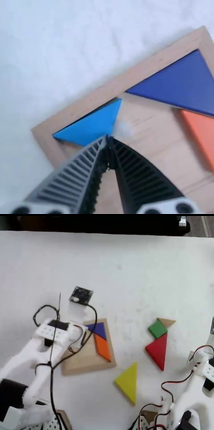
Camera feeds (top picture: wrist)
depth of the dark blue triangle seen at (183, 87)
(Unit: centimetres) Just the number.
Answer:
11.2
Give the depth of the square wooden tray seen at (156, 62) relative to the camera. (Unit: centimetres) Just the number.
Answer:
11.2
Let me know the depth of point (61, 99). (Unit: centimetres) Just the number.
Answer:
12.8
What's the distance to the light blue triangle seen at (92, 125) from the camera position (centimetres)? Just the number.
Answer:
11.9
